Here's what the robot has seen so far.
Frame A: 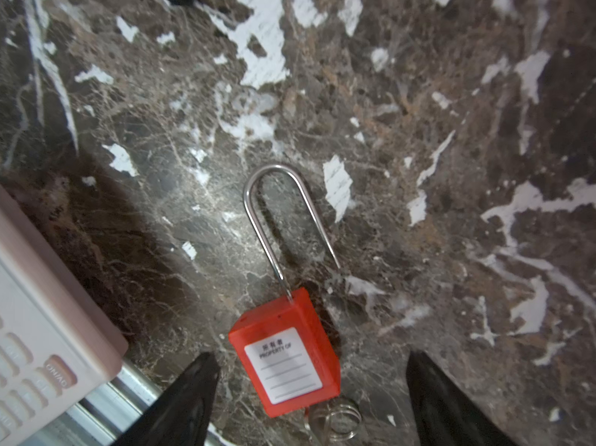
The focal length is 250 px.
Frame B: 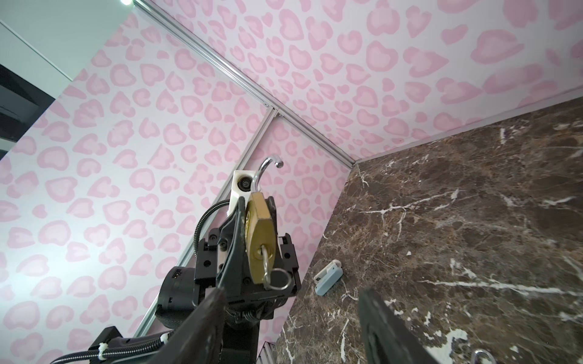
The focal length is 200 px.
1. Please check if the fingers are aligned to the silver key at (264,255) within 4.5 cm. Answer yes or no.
yes
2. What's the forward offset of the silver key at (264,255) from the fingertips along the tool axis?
4.0 cm
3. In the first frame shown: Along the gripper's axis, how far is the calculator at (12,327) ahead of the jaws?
2.8 cm
